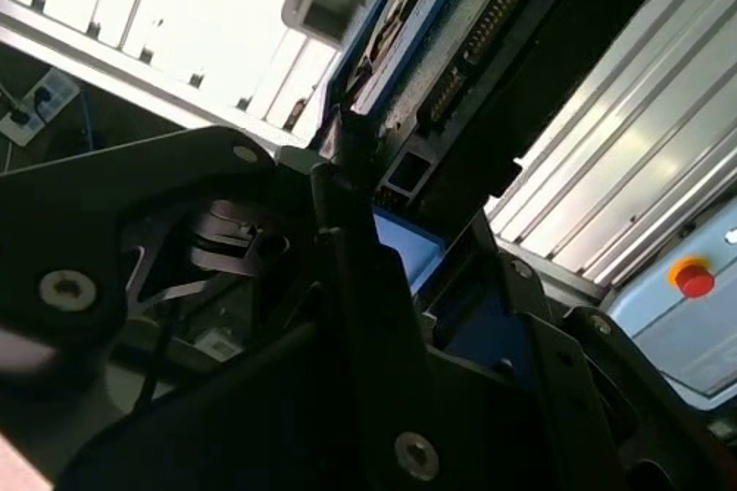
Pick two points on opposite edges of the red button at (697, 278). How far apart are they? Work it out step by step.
Real size ~ 3.0 cm
Edge pixels: (682, 294), (707, 269)
Size in the image = sqrt((707 - 682)**2 + (294 - 269)**2) = 35 px
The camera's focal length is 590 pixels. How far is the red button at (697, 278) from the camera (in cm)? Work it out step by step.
Distance from the camera = focal length * real size / size in the image = 590 * 3.0 / 35 = 50.6 cm
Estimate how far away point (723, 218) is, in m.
0.49
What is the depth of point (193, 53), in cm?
43.8
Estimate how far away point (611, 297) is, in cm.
55.3
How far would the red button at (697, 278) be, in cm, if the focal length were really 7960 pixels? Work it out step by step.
Distance from the camera = focal length * real size / size in the image = 7960 * 3.0 / 35 = 682.3 cm
